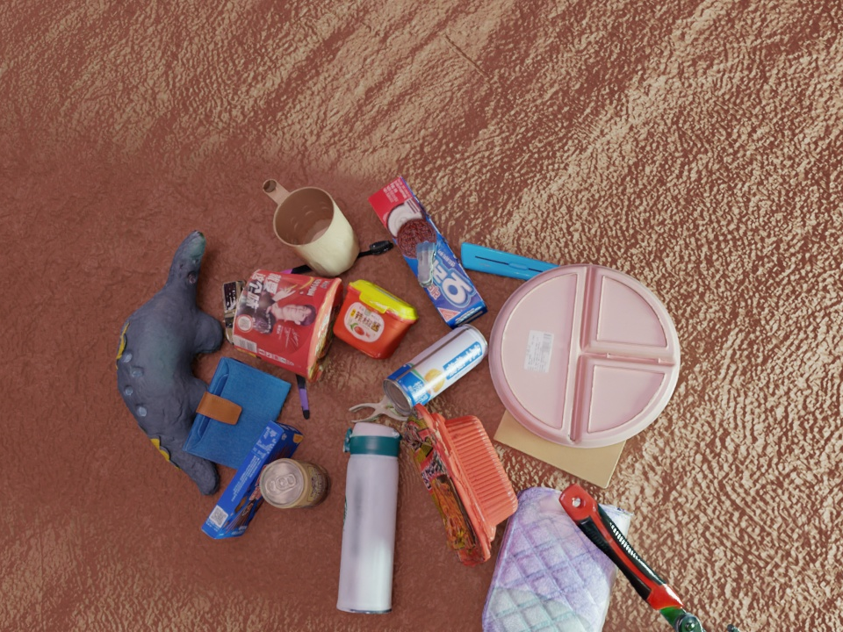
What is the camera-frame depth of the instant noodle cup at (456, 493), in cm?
93.5
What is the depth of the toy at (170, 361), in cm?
107.7
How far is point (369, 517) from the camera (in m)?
0.954
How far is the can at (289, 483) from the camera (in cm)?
99.1
